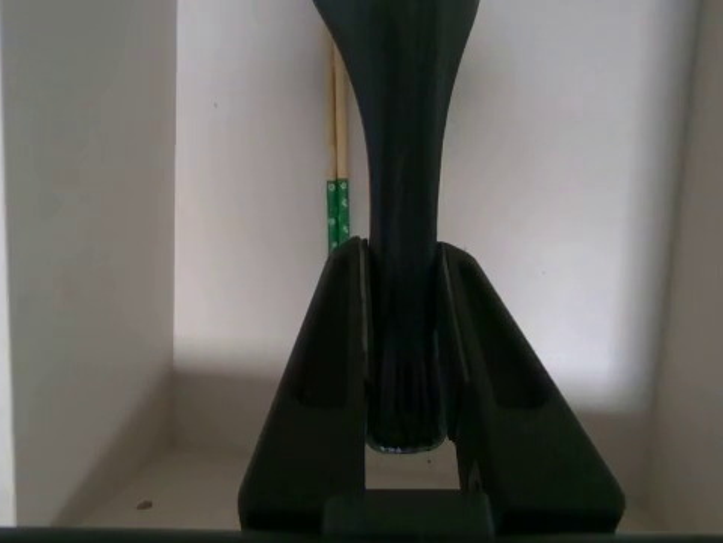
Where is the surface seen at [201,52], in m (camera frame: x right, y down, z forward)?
(-0.107, -0.146, 0.326)

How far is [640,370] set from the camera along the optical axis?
0.320 metres

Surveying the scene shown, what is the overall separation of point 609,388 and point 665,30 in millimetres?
227

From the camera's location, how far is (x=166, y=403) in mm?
353

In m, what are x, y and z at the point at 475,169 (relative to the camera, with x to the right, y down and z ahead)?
(0.076, -0.068, 0.330)

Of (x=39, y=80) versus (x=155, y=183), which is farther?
(x=155, y=183)

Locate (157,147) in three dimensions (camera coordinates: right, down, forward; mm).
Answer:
(-133, -81, 318)

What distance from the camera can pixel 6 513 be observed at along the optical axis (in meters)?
0.226

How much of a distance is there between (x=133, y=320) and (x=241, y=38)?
0.641ft

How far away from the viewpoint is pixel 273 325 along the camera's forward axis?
1.173 ft

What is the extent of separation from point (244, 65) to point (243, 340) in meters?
0.191

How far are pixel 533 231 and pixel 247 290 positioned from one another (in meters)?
0.204

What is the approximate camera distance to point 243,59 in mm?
325

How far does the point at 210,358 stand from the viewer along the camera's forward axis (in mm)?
366

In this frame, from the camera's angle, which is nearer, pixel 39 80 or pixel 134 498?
pixel 39 80

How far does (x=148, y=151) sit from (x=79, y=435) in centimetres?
17.1

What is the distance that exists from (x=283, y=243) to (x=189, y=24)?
0.157m

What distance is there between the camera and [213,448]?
37.1 cm

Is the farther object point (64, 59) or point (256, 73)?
point (256, 73)

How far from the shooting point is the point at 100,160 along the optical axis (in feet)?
0.871

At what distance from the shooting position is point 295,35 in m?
0.316
